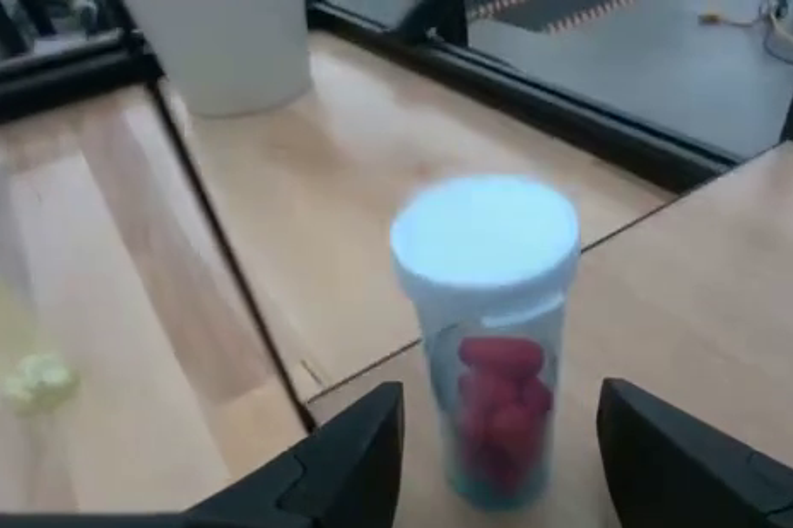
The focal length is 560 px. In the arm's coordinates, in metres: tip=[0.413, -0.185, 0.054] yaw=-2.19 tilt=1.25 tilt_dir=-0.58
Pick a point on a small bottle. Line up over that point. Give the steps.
Small bottle: at (484, 342)
Spot straight below the gripper: (506, 406)
Gap right in the picture ≈ -0.002 m
Gap up in the picture ≈ -0.015 m, ignoring height (the point only appears above the landing spot because of the viewpoint)
Picture right, in the arm's axes = (cos(yaw), sin(yaw)) = (cos(-2.19), sin(-2.19)) = (-0.580, -0.814)
Picture up, in the arm's axes = (-sin(yaw), cos(yaw)) = (0.814, -0.580)
Move = gap right × picture right + gap up × picture up = -0.002 × (-0.580, -0.814) + (-0.015) × (0.814, -0.580) = (-0.011, 0.010) m
Target = tip + move = (0.413, -0.185) + (-0.011, 0.010) = (0.402, -0.175) m
Length of the move = √((-0.011)² + 0.010²) = 0.015 m
Lined up before moving (within 0.02 m)? 0.015 < 0.02, so yes
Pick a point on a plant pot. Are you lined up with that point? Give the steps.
Plant pot: at (223, 50)
Spot straight below the gripper: (506, 406)
Gap right in the picture ≈ -0.159 m
Gap up in the picture ≈ 0.309 m
Picture right, in the arm's axes = (cos(yaw), sin(yaw)) = (cos(-2.19), sin(-2.19)) = (-0.580, -0.814)
Picture up, in the arm's axes = (-sin(yaw), cos(yaw)) = (0.814, -0.580)
Move = gap right × picture right + gap up × picture up = -0.159 × (-0.580, -0.814) + 0.309 × (0.814, -0.580) = (0.344, -0.050) m
Target = tip + move = (0.413, -0.185) + (0.344, -0.050) = (0.757, -0.235) m
Length of the move = √(0.344² + (-0.050)²) = 0.348 m
Lined up (within 0.02 m)? 0.348 ≥ 0.02, so no
